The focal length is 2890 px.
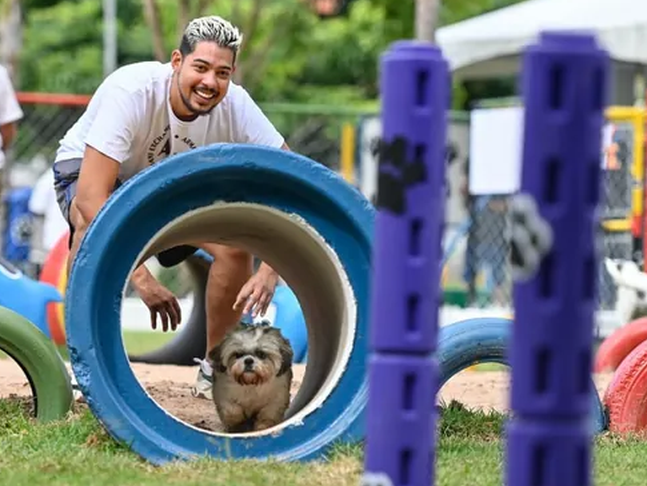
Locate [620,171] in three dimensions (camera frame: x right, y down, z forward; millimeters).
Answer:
(2452, -588, 23857)

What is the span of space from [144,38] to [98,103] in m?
41.8

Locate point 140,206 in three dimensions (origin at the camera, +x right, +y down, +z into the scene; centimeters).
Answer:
(-59, -12, 939)

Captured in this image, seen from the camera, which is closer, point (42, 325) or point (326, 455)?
point (326, 455)

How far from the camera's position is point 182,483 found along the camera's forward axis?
8.63m

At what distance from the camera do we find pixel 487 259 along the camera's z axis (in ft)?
88.8

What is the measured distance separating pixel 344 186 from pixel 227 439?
945 millimetres

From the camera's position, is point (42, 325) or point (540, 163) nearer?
point (540, 163)

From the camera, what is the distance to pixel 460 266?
32.7 meters

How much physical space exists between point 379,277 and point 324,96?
4523cm

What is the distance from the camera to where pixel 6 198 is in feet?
83.9

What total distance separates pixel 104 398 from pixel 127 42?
45247mm

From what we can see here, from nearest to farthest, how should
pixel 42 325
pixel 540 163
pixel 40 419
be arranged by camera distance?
pixel 540 163, pixel 40 419, pixel 42 325

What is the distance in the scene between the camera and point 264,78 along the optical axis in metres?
50.3

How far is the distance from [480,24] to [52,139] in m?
3.82

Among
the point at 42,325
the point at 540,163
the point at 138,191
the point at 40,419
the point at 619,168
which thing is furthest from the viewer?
the point at 619,168

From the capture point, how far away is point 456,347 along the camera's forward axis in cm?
1071

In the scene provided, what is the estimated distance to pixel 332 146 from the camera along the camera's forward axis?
2643cm

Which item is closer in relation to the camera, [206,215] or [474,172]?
[206,215]

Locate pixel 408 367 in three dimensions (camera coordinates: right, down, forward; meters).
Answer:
(0.18, 0.27, 6.21)

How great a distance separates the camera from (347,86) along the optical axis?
53.5 metres

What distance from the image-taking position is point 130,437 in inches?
369

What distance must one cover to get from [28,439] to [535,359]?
5.00 metres
